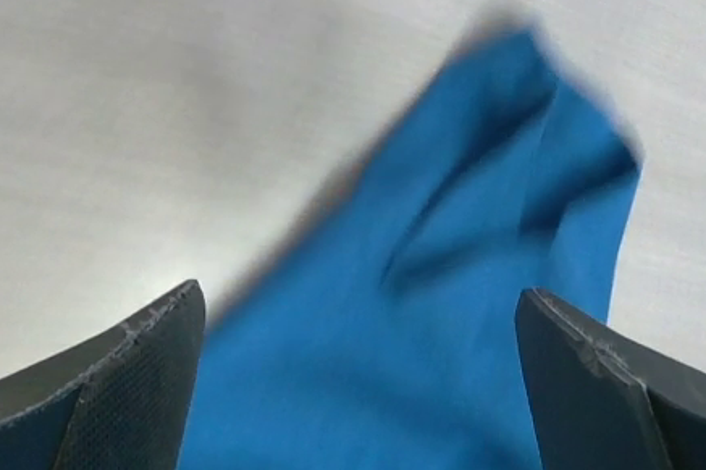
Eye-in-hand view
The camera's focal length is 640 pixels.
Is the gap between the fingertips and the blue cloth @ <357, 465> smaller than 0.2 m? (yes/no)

yes

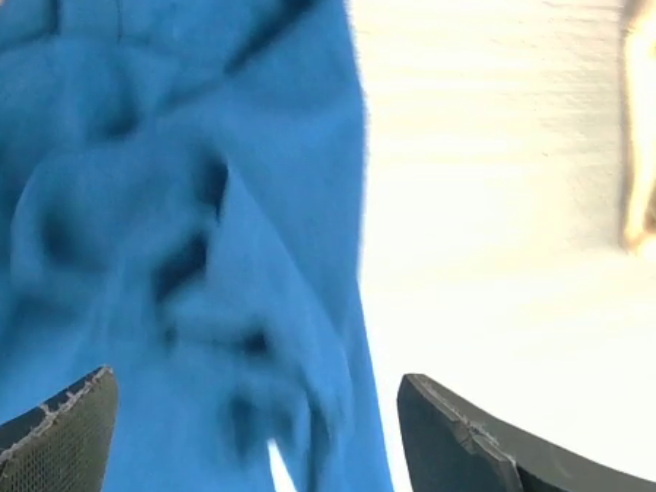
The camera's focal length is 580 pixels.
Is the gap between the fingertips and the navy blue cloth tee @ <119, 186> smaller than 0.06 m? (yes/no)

no

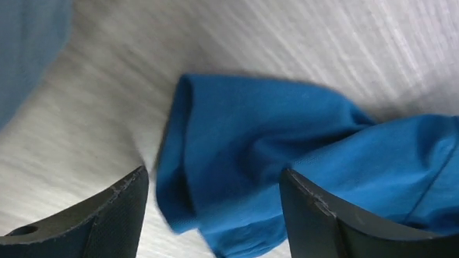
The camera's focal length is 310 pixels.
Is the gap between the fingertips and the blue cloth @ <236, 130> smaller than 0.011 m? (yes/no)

no

